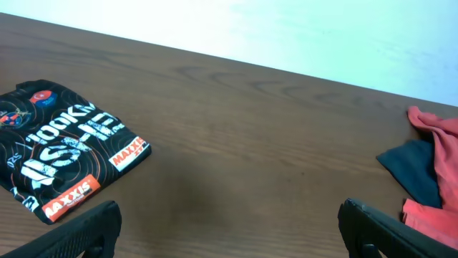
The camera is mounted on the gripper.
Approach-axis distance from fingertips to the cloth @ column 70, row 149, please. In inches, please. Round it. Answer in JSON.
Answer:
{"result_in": 9}
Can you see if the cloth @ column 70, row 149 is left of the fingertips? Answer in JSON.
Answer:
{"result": true}
